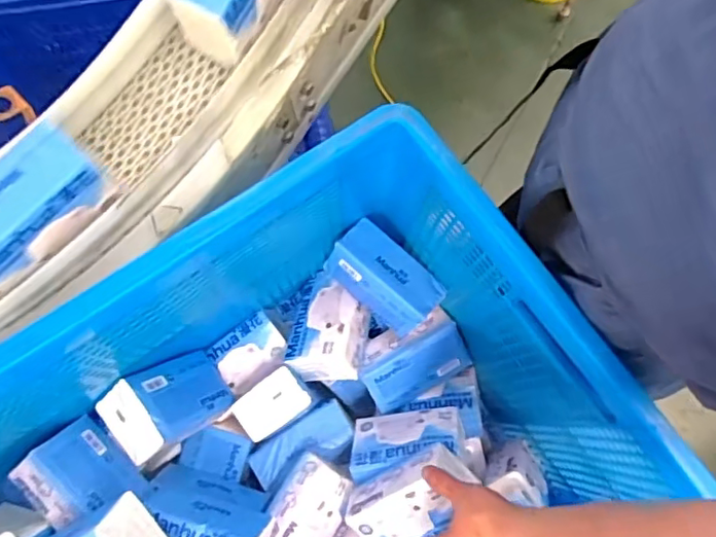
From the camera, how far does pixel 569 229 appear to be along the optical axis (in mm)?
482

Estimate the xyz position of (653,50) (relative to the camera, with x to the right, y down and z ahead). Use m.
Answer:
(0.179, -0.132, 0.364)

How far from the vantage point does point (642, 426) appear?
1.671ft

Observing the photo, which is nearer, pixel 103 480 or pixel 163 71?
pixel 163 71

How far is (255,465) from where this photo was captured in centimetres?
79.5

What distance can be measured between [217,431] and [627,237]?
0.587 m

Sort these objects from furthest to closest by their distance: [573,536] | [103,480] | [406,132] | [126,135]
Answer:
[103,480] → [126,135] → [406,132] → [573,536]

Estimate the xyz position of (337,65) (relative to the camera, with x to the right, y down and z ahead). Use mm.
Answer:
(-23, -236, 714)

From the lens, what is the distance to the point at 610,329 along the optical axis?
19.54 inches

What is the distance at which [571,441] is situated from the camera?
68.7 cm

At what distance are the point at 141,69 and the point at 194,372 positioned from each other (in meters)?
0.358

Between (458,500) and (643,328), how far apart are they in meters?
0.257

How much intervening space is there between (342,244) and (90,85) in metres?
0.309

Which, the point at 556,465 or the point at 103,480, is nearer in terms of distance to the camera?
the point at 103,480

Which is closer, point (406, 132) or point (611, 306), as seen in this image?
point (611, 306)

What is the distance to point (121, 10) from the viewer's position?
1195mm

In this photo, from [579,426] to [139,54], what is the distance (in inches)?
23.31

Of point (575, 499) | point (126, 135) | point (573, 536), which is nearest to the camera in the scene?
point (573, 536)

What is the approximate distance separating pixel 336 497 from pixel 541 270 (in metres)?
0.403

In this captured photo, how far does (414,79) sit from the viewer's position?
147.2 centimetres

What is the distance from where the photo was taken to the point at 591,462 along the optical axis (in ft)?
2.212

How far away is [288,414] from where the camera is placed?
76.0 centimetres

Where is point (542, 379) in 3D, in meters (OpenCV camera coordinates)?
(0.197, 0.118, 0.640)
